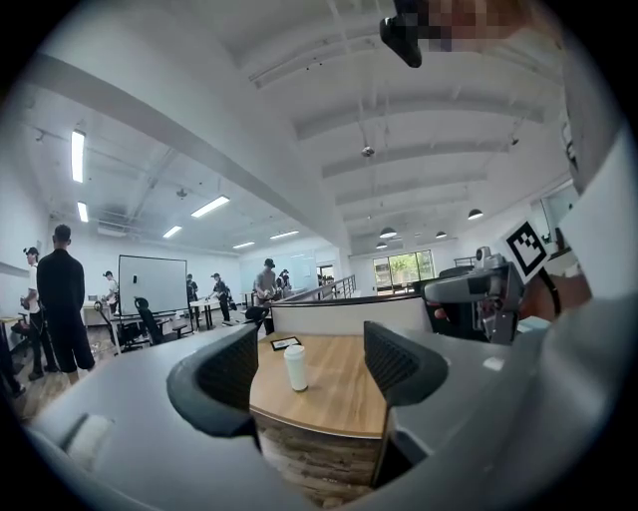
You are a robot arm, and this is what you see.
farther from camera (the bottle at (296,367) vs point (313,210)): Point (313,210)
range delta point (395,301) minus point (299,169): -4.2 ft
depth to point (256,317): 4.2 ft
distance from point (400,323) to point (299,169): 8.2 ft
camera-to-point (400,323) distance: 3.2 ft
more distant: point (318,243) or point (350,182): Point (318,243)
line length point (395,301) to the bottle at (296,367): 2.7 ft
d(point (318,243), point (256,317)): 15.9 ft
